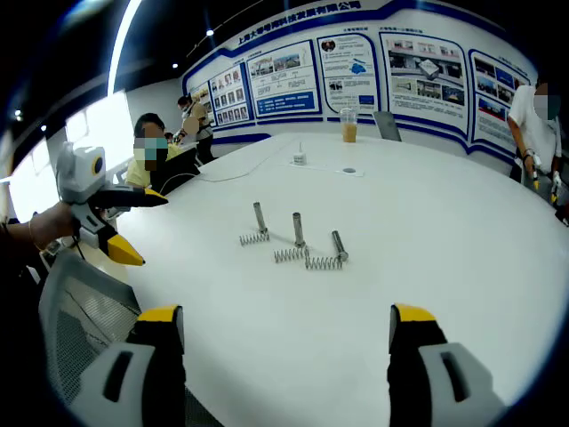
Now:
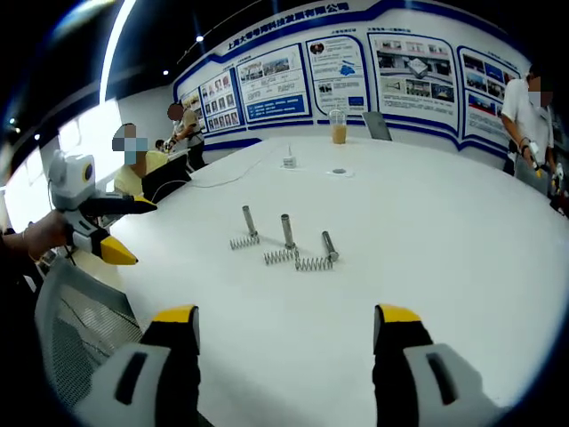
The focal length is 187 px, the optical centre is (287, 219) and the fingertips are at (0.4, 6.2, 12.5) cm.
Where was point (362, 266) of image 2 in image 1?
[371, 266]
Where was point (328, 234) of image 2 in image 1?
[338, 233]
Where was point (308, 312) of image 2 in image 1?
[316, 311]
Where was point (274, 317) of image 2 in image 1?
[282, 315]
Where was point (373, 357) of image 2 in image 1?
[389, 356]
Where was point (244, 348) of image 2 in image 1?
[250, 345]
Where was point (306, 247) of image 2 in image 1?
[316, 246]
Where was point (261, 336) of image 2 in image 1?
[268, 334]
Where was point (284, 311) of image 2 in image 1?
[293, 310]
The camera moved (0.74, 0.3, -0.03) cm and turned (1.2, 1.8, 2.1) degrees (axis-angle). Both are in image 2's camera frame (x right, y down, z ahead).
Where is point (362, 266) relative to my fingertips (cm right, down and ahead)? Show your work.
In image 1: (371, 266)
Lens distortion: small
Corrected for the turn = (371, 266) rotated by (-1.2, -1.8, -2.1) degrees = (366, 267)
Parallax in x = 366 - 362 = 4 px, too small to triangulate
Estimated depth ~ 23.9 cm
Right of the camera ~ 10.3 cm
Down from the camera ~ 6.4 cm
From the fingertips = (right, down, depth) - fingertips = (10.3, 6.4, 23.9) - (0.4, 6.2, 12.5) = (9.9, 0.2, 11.4) cm
Between the fingers? no
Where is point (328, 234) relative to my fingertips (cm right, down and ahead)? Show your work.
In image 1: (338, 233)
Lens distortion: small
Corrected for the turn = (338, 233) rotated by (-1.2, -1.8, -2.1) degrees = (332, 235)
Parallax in x = 332 - 328 = 4 px, too small to triangulate
Estimated depth ~ 29.2 cm
Right of the camera ~ 6.5 cm
Down from the camera ~ 2.2 cm
From the fingertips = (right, down, depth) - fingertips = (6.5, 2.2, 29.2) - (0.4, 6.2, 12.5) = (6.1, -4.0, 16.7) cm
Between the fingers? no
